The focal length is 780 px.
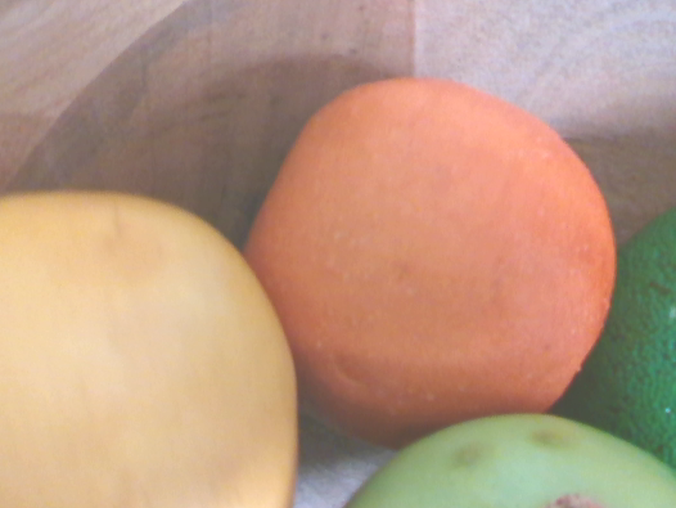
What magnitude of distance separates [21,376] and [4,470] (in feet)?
0.042

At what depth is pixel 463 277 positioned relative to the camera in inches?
5.35

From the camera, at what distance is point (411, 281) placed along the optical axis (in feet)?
0.445

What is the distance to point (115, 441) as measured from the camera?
0.110 meters

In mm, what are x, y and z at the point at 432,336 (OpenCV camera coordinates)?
(16, 14, 136)

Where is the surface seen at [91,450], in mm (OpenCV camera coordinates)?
(-35, 28, 110)

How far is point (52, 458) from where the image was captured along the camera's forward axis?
10.8cm

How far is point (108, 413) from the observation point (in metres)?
0.111

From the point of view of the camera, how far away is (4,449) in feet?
0.354

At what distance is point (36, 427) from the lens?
0.109 m

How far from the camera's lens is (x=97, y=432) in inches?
4.34

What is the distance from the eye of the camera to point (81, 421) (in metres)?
0.110

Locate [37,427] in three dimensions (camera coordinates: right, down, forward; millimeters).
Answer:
(-42, 24, 109)
